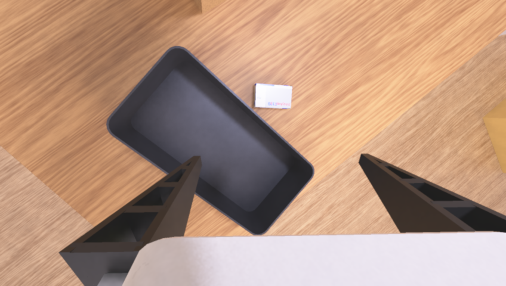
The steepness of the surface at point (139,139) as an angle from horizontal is 90 degrees.
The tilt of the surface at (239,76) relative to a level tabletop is 0 degrees.
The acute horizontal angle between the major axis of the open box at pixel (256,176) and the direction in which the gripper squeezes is 42 degrees.
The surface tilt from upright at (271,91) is 90 degrees.
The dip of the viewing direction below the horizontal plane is 75 degrees.
